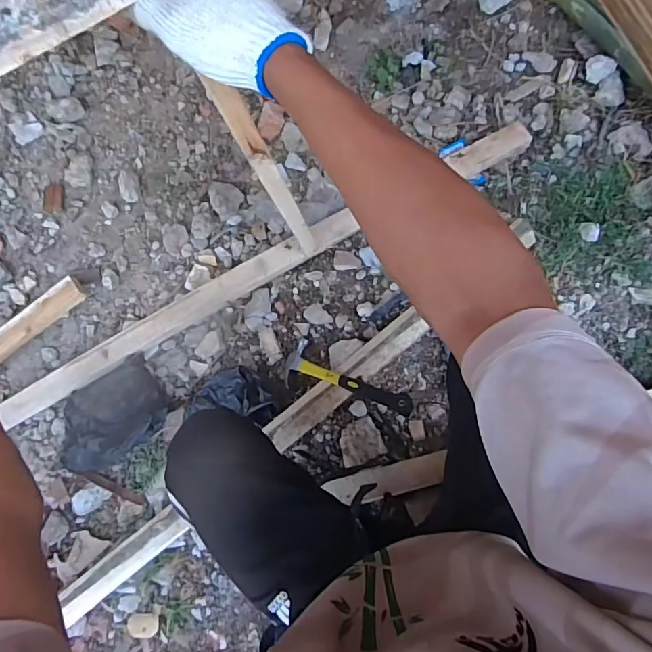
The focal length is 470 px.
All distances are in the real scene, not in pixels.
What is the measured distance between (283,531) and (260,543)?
3.1 cm

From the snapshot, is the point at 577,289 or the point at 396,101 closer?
the point at 577,289

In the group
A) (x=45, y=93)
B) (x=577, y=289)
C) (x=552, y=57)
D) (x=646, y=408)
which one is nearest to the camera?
(x=646, y=408)

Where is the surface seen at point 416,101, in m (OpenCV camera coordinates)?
(0.187, -0.462, 0.965)

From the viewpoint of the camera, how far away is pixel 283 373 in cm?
86.2

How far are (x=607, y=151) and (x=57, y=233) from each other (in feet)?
3.62

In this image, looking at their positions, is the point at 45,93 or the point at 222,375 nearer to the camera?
the point at 222,375

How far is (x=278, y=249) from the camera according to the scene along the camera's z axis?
0.89 metres

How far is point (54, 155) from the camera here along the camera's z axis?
3.351ft

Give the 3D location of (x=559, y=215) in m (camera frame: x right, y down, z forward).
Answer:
(0.424, -0.201, 0.855)

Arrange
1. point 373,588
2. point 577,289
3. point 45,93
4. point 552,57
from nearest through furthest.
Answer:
point 373,588
point 577,289
point 552,57
point 45,93

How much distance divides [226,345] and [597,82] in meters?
0.87

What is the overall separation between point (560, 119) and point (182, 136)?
0.76 metres

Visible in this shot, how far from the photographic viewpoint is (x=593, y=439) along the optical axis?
217 millimetres

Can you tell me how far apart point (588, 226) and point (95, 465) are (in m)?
0.99

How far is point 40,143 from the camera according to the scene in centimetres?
103.7

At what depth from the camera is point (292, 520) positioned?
605 millimetres

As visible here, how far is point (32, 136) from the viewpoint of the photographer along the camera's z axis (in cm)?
103.7

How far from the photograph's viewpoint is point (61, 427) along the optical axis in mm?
922

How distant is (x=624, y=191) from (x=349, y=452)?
2.239ft

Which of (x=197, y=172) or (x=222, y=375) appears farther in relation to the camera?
(x=197, y=172)

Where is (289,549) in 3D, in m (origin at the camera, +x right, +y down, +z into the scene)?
(-0.045, 0.271, 0.570)

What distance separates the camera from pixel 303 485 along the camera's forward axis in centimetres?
63.4
